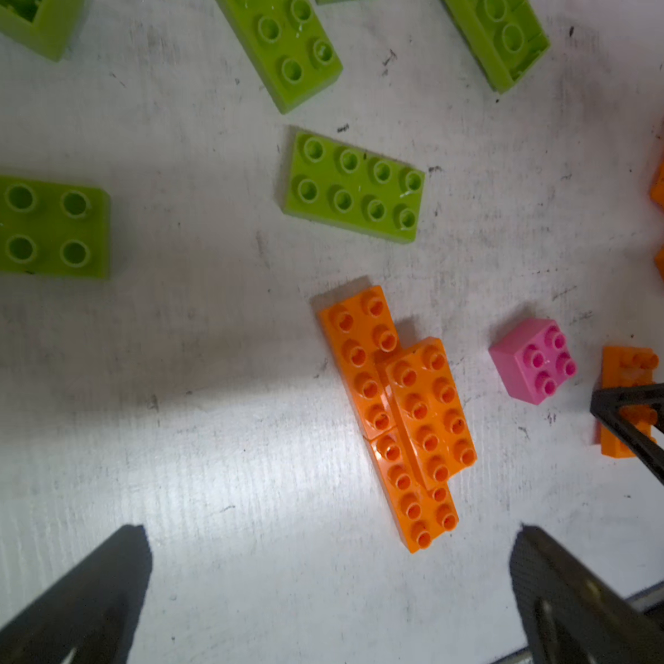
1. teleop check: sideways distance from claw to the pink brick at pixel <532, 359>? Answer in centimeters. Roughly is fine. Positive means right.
10
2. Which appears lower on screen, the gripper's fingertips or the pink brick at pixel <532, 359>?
the gripper's fingertips
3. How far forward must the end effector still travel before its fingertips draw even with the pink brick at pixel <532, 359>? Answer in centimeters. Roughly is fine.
10
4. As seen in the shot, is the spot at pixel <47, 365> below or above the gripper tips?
above
